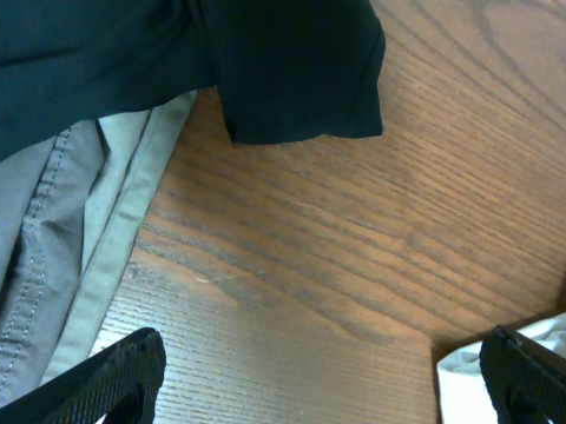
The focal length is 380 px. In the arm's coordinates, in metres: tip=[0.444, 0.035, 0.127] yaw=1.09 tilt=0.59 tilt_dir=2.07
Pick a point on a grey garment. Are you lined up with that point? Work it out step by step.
Grey garment: pixel (30, 194)
Spot straight below the gripper: (241, 274)
Offset right in the picture ~ -0.095 m
Offset up in the picture ~ 0.042 m
Picture right, in the arm's axes = (cos(yaw), sin(yaw)) = (cos(1.09), sin(1.09)) = (0.462, 0.887)
Picture up, in the arm's axes = (-sin(yaw), cos(yaw)) = (-0.887, 0.462)
Move = offset right * picture right + offset up * picture up = -0.095 * (0.462, 0.887) + 0.042 * (-0.887, 0.462) = (-0.081, -0.065) m
Target = tip + move = (0.444, 0.035) + (-0.081, -0.065) = (0.363, -0.030) m
Length of the move = sqrt((-0.081)**2 + (-0.065)**2) = 0.104 m
Lined up (within 0.02 m)? 0.104 >= 0.02, so no
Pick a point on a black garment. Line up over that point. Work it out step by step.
Black garment: pixel (56, 63)
Spot straight below the gripper: (241, 274)
Offset right in the picture ~ -0.083 m
Offset up in the picture ~ 0.097 m
Picture right, in the arm's axes = (cos(yaw), sin(yaw)) = (cos(1.09), sin(1.09)) = (0.462, 0.887)
Picture up, in the arm's axes = (-sin(yaw), cos(yaw)) = (-0.887, 0.462)
Move = offset right * picture right + offset up * picture up = -0.083 * (0.462, 0.887) + 0.097 * (-0.887, 0.462) = (-0.124, -0.029) m
Target = tip + move = (0.444, 0.035) + (-0.124, -0.029) = (0.320, 0.006) m
Length of the move = sqrt((-0.124)**2 + (-0.029)**2) = 0.127 m
Lined up before the move (within 0.02 m)? 0.127 >= 0.02, so no
